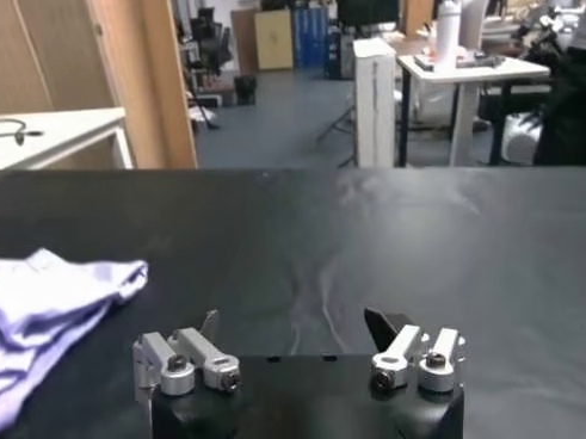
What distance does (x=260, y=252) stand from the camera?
426 mm

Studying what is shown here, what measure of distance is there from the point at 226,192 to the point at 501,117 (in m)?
2.012

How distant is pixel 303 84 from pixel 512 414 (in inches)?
242.12

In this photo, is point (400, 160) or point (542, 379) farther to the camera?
point (400, 160)

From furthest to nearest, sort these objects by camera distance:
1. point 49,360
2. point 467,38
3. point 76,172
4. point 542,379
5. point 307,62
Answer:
1. point 307,62
2. point 467,38
3. point 76,172
4. point 49,360
5. point 542,379

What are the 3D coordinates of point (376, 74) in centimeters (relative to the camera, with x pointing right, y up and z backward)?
(24.9, 43.3, -119.4)

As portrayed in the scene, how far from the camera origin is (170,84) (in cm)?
220.0

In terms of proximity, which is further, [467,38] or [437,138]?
[437,138]

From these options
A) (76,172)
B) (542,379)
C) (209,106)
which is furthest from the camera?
(209,106)

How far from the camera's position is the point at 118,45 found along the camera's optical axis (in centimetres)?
198.3

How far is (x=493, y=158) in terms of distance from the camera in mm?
2226

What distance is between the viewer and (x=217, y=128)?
13.638ft

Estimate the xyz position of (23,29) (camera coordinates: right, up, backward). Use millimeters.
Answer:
(-1401, 988, -1973)

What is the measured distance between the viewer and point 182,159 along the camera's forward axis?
2425mm

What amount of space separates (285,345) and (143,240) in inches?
9.90

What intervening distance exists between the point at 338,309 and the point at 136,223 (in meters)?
0.308

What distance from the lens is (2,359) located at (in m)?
0.282

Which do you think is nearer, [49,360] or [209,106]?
[49,360]

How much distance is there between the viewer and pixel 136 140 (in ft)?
7.146

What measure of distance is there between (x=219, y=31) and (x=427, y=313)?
6.577 meters

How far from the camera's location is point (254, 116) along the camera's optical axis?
4.445m

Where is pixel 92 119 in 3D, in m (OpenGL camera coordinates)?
(-0.628, 0.311, -1.200)

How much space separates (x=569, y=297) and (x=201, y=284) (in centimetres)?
32.3
